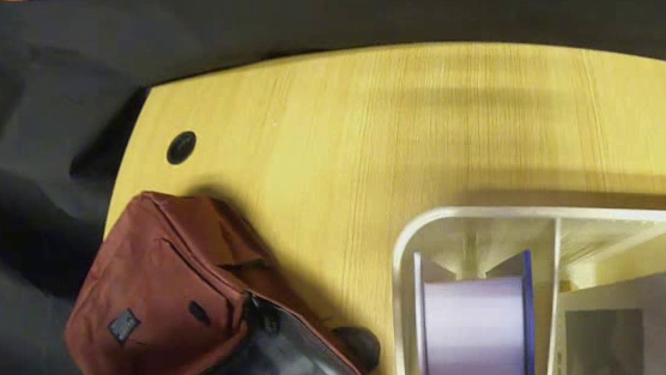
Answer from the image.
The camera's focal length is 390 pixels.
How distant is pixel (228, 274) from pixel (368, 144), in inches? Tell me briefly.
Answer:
8.9 inches
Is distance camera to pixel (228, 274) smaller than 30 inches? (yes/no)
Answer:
Yes
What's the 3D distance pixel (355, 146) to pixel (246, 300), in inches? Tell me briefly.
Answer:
They're about 9.1 inches apart.
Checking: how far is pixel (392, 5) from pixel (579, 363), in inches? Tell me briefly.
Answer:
Just about 16.6 inches.
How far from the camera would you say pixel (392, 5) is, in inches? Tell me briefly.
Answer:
The camera is 14.8 inches from pixel (392, 5).
